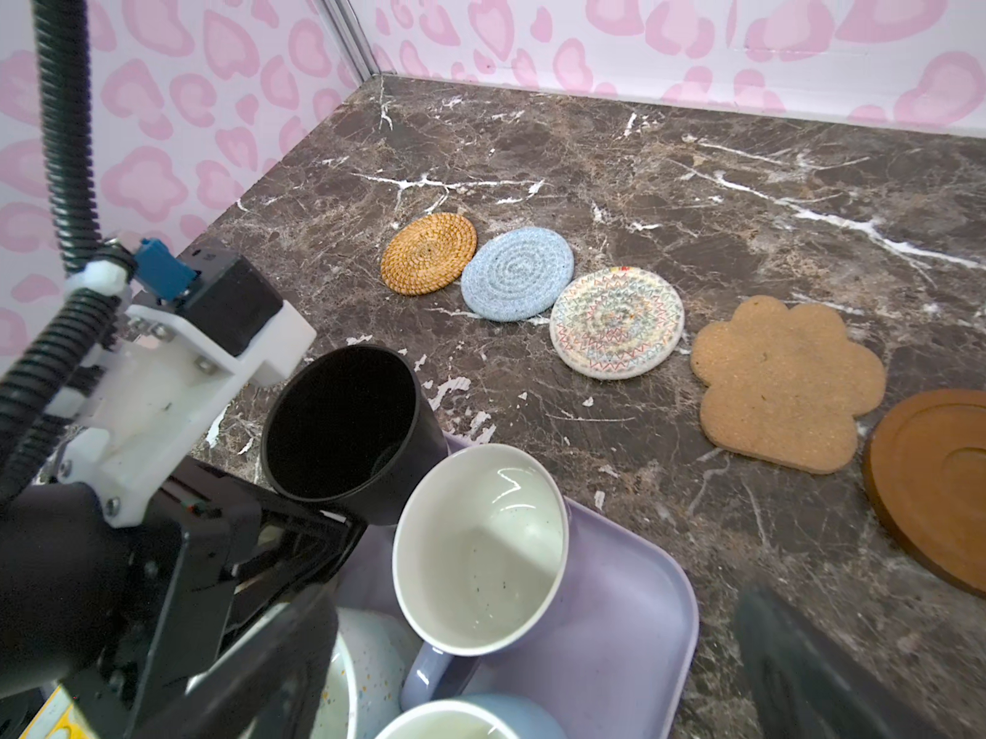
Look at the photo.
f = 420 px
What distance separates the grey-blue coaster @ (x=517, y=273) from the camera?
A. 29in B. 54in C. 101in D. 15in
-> D.
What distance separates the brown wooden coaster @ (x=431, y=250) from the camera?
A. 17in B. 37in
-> A.
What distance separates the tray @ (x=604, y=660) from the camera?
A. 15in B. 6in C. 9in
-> C.
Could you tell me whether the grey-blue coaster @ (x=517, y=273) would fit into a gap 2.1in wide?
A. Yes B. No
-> B.
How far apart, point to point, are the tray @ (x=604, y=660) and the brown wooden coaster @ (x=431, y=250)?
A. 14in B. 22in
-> A.
